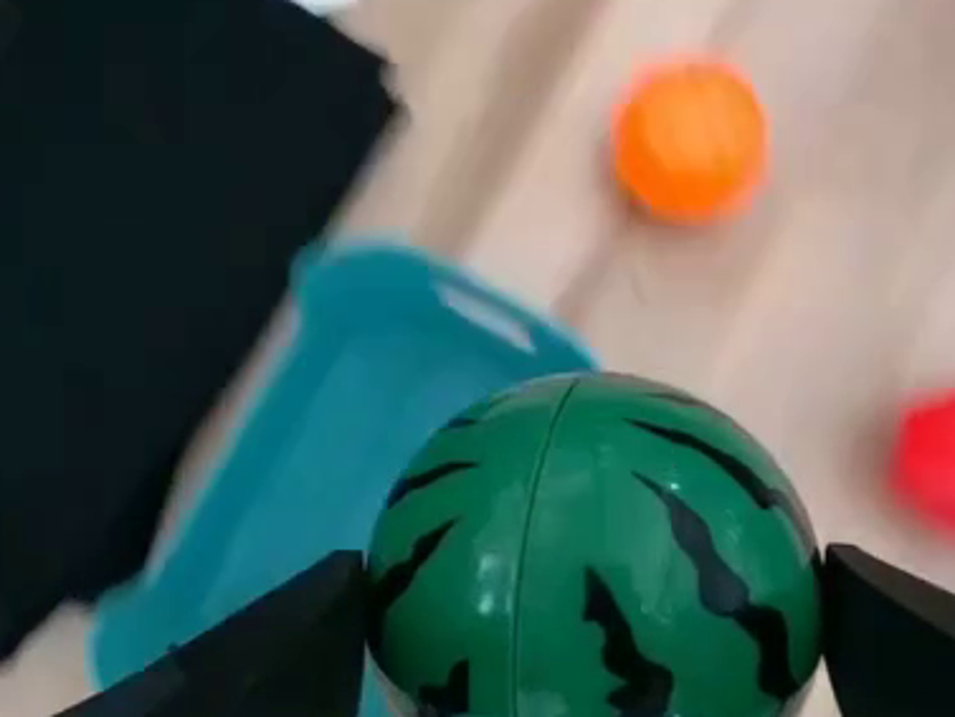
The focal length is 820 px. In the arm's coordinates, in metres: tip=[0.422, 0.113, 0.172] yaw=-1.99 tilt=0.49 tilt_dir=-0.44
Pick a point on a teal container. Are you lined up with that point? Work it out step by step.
Teal container: at (416, 340)
Where the gripper would land: (590, 583)
Error right in the image ≈ -0.041 m
Error up in the image ≈ 0.076 m
Image right, in the arm's axes = (cos(yaw), sin(yaw)) = (cos(-1.99), sin(-1.99)) = (-0.407, -0.913)
Image up, in the arm's axes = (-sin(yaw), cos(yaw)) = (0.913, -0.407)
Move = error right × image right + error up × image up = -0.041 × (-0.407, -0.913) + 0.076 × (0.913, -0.407) = (0.086, 0.007) m
Goal = tip + move = (0.422, 0.113) + (0.086, 0.007) = (0.508, 0.120) m
Distance to move = √(0.086² + 0.007²) = 0.086 m
Lined up (within 0.02 m)? 0.086 ≥ 0.02, so no
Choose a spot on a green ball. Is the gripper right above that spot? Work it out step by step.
Green ball: at (596, 599)
Where the gripper would land: (590, 583)
Error right in the image ≈ -0.002 m
Error up in the image ≈ -0.001 m
Image right, in the arm's axes = (cos(yaw), sin(yaw)) = (cos(-1.99), sin(-1.99)) = (-0.407, -0.913)
Image up, in the arm's axes = (-sin(yaw), cos(yaw)) = (0.913, -0.407)
Move = error right × image right + error up × image up = -0.002 × (-0.407, -0.913) + (-0.001) × (0.913, -0.407) = (0.000, 0.002) m
Goal = tip + move = (0.422, 0.113) + (0.000, 0.002) = (0.422, 0.115) m
Distance to move = √(0.000² + 0.002²) = 0.002 m
Lined up (within 0.02 m)? 0.002 < 0.02, so yes
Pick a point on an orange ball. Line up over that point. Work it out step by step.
Orange ball: at (692, 125)
Where the gripper would land: (590, 583)
Error right in the image ≈ 0.049 m
Error up in the image ≈ 0.139 m
Image right, in the arm's axes = (cos(yaw), sin(yaw)) = (cos(-1.99), sin(-1.99)) = (-0.407, -0.913)
Image up, in the arm's axes = (-sin(yaw), cos(yaw)) = (0.913, -0.407)
Move = error right × image right + error up × image up = 0.049 × (-0.407, -0.913) + 0.139 × (0.913, -0.407) = (0.107, -0.101) m
Goal = tip + move = (0.422, 0.113) + (0.107, -0.101) = (0.529, 0.012) m
Distance to move = √(0.107² + (-0.101)²) = 0.147 m
Lined up before the move (within 0.02 m)? 0.147 ≥ 0.02, so no
